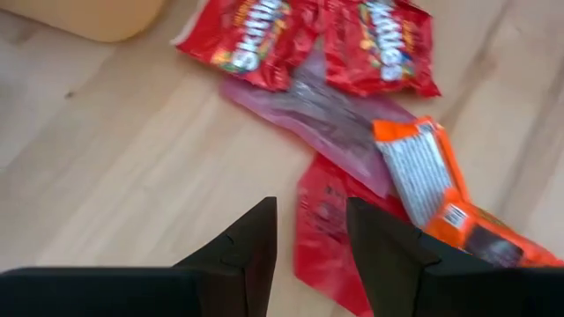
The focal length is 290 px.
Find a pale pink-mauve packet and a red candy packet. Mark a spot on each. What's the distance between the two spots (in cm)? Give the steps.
Pale pink-mauve packet: pixel (328, 115), depth: about 16.2 cm
Red candy packet: pixel (379, 34), depth: about 16.5 cm
Offset in the image plane: about 5.7 cm
Depth offset = 16.5 - 16.2 = 0.3 cm
Distance = sqrt(offset in the image plane^2 + depth offset^2) = sqrt(5.7^2 + 0.3^2) = 5.7 cm
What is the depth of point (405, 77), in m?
0.16
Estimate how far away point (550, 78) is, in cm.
17.9
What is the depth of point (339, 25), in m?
0.17
